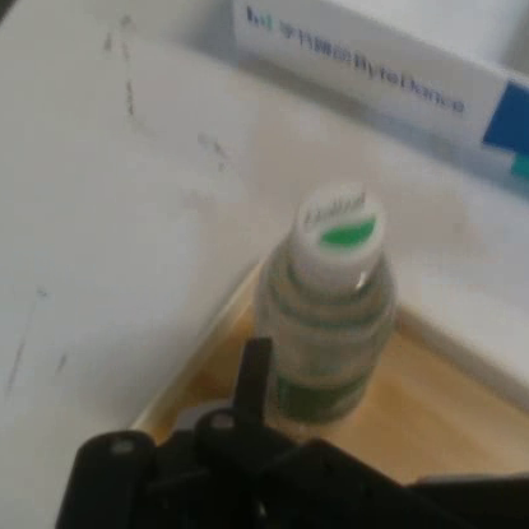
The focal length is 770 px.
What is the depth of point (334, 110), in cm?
52.2
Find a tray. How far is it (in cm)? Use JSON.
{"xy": [453, 416], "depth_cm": 42.8}
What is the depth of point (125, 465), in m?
0.114
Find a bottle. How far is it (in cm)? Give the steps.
Location: (329, 314)
Opposite edges: (256, 305), (395, 305)
Size in the image = 395 − 256 = 139 px
Real size ≈ 5.5 cm
Depth = focal length × real size / size in the image = 770 × 5.5 / 139 = 30.5 cm
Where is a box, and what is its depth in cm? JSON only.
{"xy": [402, 59], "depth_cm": 47.2}
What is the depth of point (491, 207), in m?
0.494
